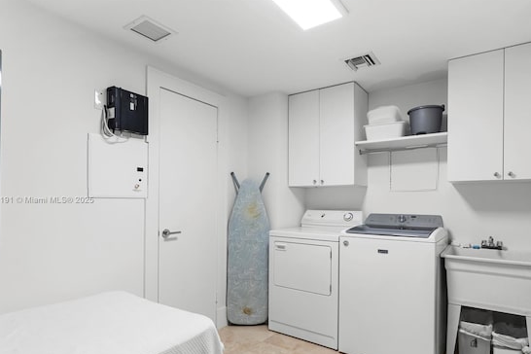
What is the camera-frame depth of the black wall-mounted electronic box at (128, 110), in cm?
233.6
